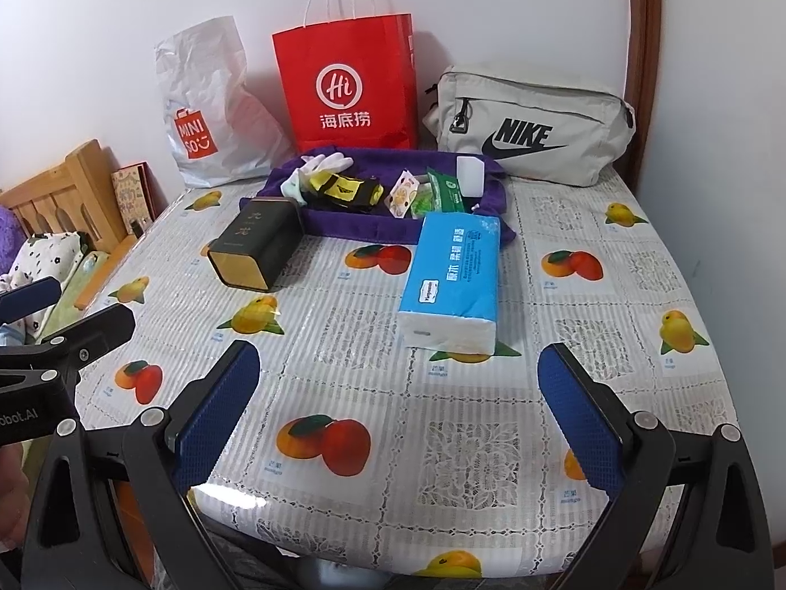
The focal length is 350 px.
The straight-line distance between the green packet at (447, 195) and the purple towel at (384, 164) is 18.3 cm.
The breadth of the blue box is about 8.5 cm.
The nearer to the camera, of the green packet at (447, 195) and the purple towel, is the green packet.
